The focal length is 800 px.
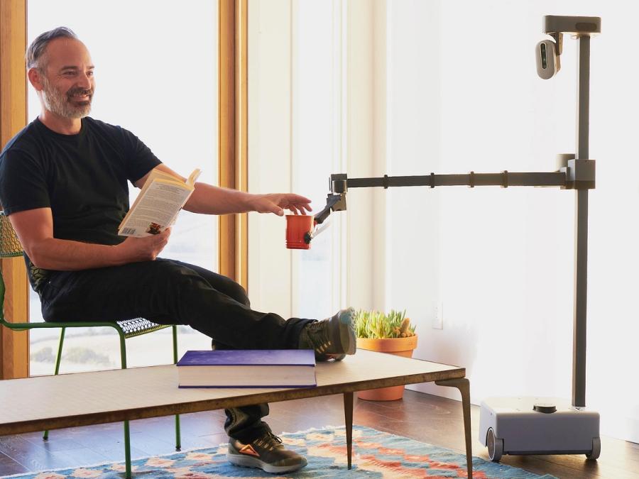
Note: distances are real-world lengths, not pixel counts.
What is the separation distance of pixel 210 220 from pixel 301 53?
909 mm

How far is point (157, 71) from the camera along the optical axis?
3.48 metres

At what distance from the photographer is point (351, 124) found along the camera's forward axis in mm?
3750

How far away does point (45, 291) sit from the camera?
7.16ft

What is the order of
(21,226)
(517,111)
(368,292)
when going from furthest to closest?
(368,292)
(517,111)
(21,226)

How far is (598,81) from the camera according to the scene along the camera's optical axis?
2.72 m

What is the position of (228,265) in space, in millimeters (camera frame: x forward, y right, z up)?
(3645, -416, -120)

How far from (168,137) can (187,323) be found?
1740mm

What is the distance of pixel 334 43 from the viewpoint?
149 inches

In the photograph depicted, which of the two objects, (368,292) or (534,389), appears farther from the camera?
(368,292)

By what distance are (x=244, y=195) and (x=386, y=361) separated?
0.87 metres

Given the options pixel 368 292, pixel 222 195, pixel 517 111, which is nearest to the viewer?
pixel 222 195

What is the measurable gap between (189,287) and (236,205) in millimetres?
617

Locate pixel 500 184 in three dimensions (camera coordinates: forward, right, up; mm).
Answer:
(2344, 529, 162)

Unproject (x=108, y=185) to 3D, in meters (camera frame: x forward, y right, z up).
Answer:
(2.34, -0.62, 0.16)

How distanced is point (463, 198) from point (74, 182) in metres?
1.62

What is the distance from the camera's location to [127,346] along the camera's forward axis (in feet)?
11.0

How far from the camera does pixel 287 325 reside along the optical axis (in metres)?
1.78

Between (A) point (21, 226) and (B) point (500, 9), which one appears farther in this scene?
(B) point (500, 9)

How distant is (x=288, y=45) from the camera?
148 inches

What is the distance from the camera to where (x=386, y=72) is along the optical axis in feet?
12.1

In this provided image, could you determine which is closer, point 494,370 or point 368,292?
point 494,370

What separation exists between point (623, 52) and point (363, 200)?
4.80 ft
